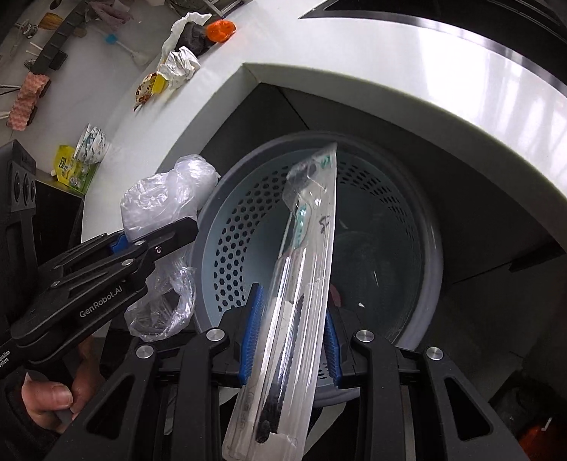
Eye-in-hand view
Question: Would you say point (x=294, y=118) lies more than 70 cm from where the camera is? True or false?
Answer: false

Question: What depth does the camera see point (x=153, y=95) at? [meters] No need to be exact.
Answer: 0.40

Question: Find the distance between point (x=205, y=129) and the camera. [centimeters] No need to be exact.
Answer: 24

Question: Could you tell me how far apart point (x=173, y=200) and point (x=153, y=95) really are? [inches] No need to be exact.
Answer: 17

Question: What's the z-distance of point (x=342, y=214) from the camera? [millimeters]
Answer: 354

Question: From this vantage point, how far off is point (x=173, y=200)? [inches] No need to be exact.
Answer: 6

